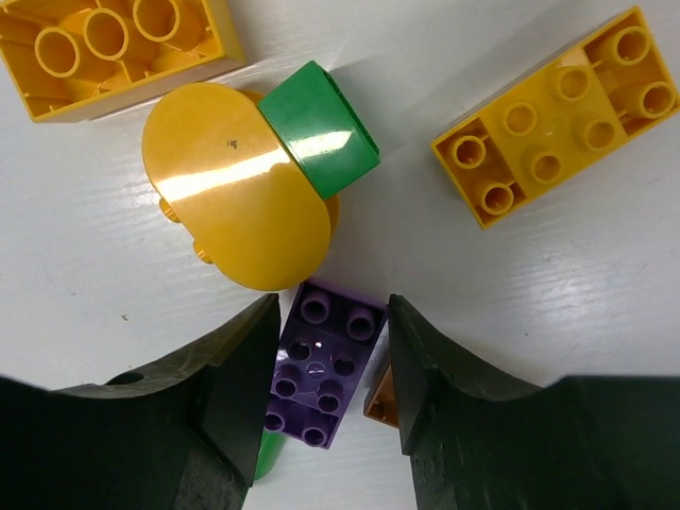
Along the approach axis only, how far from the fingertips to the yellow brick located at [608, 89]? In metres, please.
0.031 m
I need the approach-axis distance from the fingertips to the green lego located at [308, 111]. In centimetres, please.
1.7 cm
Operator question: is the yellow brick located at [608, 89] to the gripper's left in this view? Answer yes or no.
No
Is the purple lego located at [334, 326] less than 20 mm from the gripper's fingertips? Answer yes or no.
Yes
